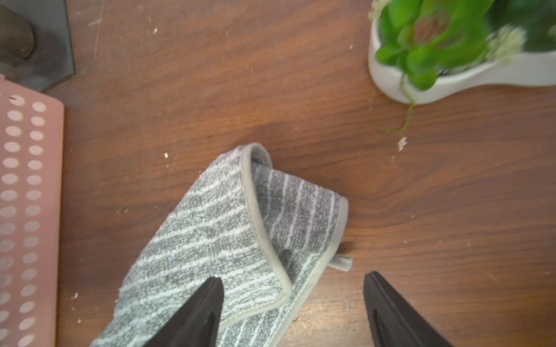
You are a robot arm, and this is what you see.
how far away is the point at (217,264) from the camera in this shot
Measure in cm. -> 13.6 cm
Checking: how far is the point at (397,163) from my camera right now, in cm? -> 15.5 cm
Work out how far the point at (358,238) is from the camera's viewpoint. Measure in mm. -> 158 mm
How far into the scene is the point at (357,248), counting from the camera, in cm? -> 15.7 cm
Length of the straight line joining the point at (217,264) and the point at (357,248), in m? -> 0.108 m
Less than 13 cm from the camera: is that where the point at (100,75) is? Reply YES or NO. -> NO
